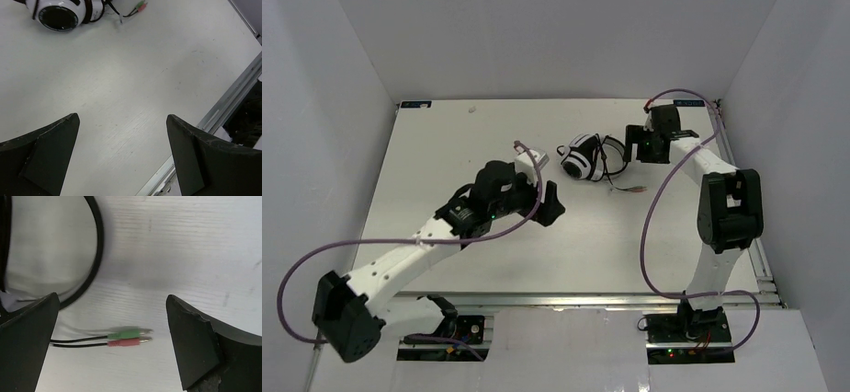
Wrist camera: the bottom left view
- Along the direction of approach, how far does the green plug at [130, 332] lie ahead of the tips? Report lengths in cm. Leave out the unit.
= 1.0
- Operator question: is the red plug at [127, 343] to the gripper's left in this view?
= No
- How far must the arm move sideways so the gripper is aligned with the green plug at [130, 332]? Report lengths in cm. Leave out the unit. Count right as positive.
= 1.7
